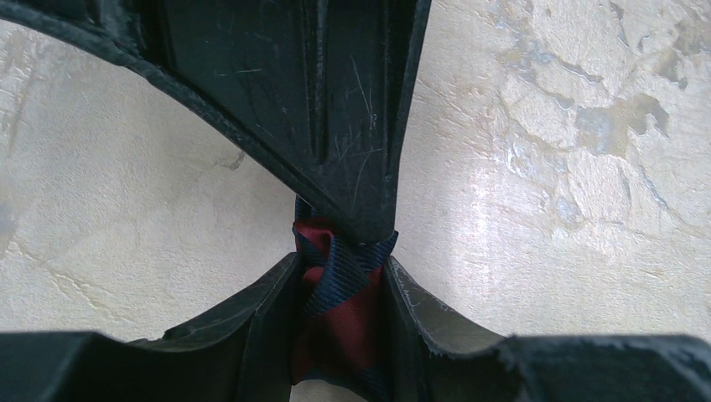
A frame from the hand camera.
How far from the camera would you say the spot at (492, 263) is?
Around 15.9 cm.

Work out which of the spot at (675, 226) and the spot at (339, 115) is closer to the camera.
Should be the spot at (339, 115).

What's the distance to the spot at (23, 124) from the camera position?
That's 16.4 cm.

